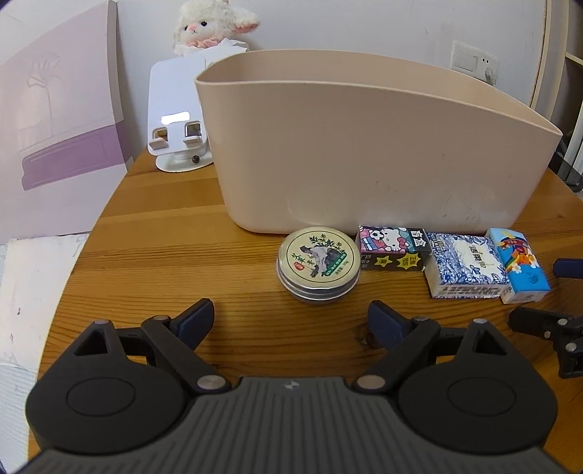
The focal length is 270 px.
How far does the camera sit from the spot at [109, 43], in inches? It's about 14.0 in away.
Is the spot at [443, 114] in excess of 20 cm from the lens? no
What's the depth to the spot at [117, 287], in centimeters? That's 17.6 cm.
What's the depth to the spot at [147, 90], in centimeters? I'd estimate 49.8 cm.
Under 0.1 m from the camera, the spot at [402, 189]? no
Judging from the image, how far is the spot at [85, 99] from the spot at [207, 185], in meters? Roughly 0.447 m.
